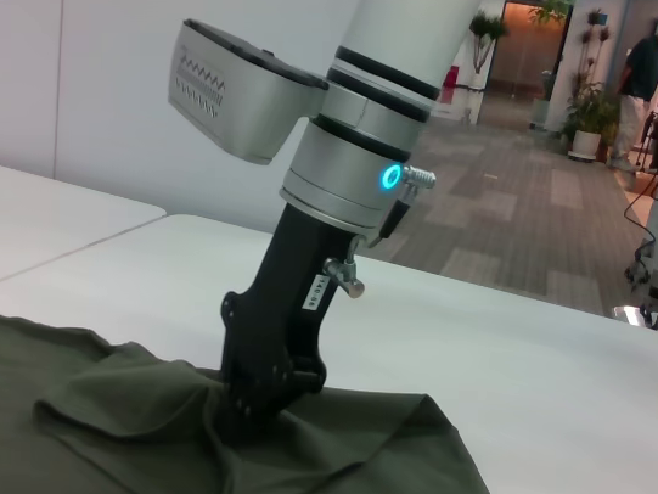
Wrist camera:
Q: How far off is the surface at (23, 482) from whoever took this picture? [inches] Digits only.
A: 15.4
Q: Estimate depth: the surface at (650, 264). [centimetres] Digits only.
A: 206.2
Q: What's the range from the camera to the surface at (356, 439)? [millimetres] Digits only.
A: 477
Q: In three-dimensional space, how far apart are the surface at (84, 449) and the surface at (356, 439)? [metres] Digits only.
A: 0.167
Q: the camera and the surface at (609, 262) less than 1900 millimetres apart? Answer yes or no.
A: no
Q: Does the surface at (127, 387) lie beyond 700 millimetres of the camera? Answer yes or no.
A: no
